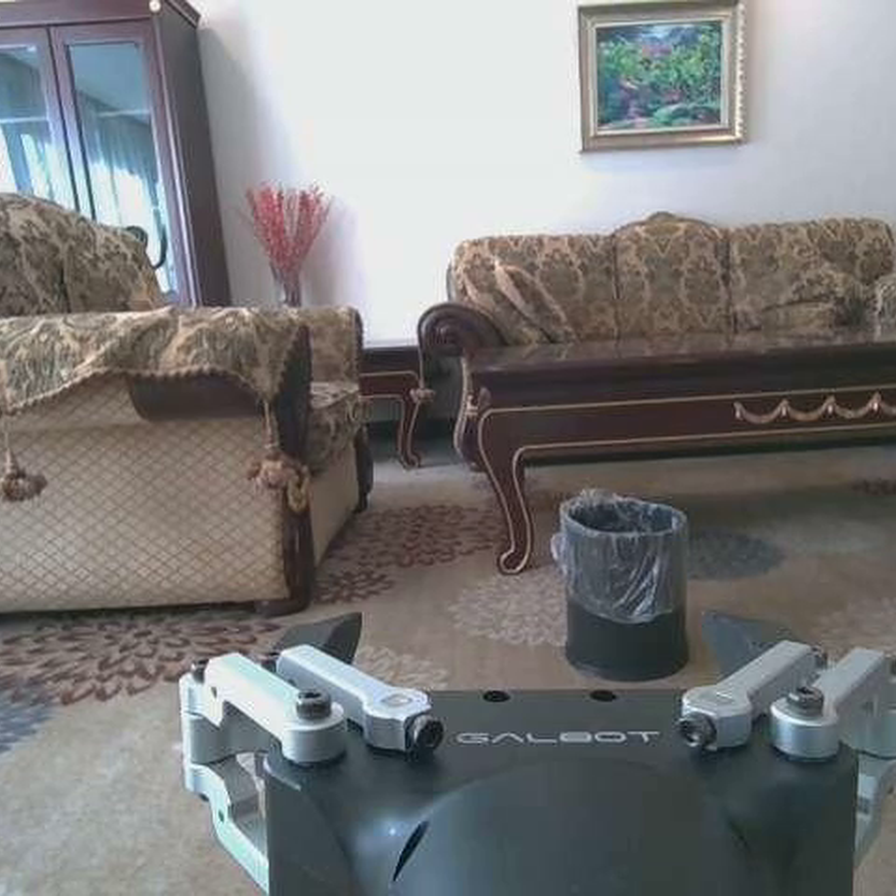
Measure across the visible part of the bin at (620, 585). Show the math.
Physical span ≈ 20.5 cm
Edge pixels: (564, 585), (686, 585)
Span in the image = 686 - 564 = 122 px
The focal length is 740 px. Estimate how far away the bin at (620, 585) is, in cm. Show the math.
Distance from the camera = focal length * physical span / span in the image = 740 * 20.5 / 122 = 124.3 cm
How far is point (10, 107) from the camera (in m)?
3.164
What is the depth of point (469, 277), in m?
3.020
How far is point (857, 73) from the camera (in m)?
3.457
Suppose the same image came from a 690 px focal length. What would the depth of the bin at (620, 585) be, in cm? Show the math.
Distance from the camera = focal length * physical span / span in the image = 690 * 20.5 / 122 = 115.9 cm
